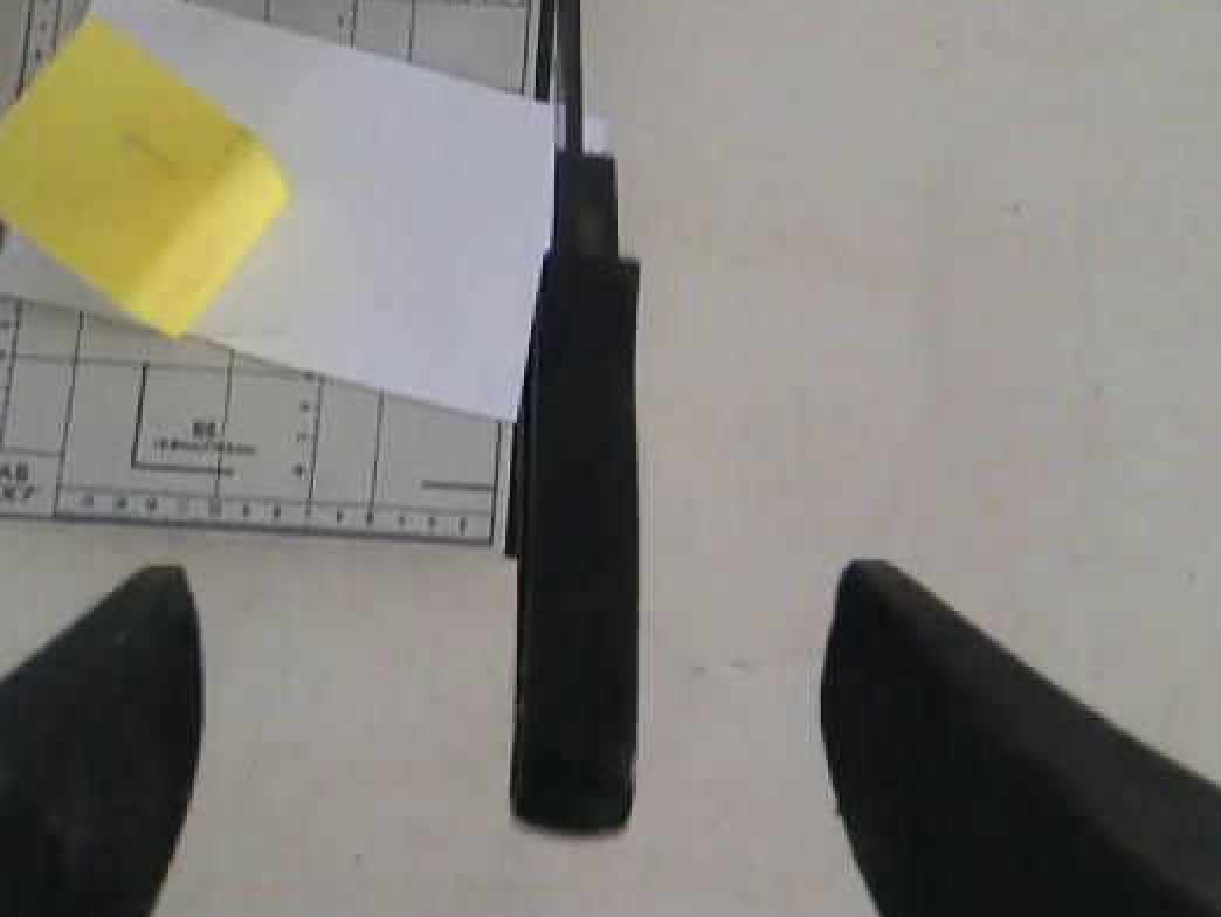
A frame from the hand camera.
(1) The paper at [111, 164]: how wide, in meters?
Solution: Just about 0.080 meters.
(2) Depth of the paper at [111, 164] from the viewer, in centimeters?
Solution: I'd say 32.7 centimeters.
